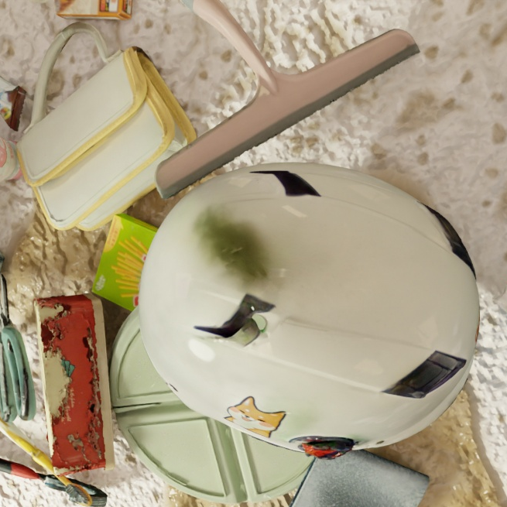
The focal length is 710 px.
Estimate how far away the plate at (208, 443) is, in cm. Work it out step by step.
Endpoints: (115, 338), (293, 491)
True size ≈ 21.7 cm
Size in the image = √((293 − 115)² + (491 − 338)²) = 235 px
Depth = focal length × true size / size in the image = 710 × 21.7 / 235 = 65.6 cm
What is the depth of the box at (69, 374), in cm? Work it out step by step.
Endpoints: (67, 295), (84, 470)
True size ≈ 17.2 cm
Size in the image = √((84 − 67)² + (470 − 295)²) = 176 px
Depth = focal length × true size / size in the image = 710 × 17.2 / 176 = 69.4 cm
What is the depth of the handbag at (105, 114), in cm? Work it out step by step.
Endpoints: (50, 44), (154, 189)
True size ≈ 17.2 cm
Size in the image = √((154 − 50)² + (189 − 44)²) = 178 px
Depth = focal length × true size / size in the image = 710 × 17.2 / 178 = 68.6 cm
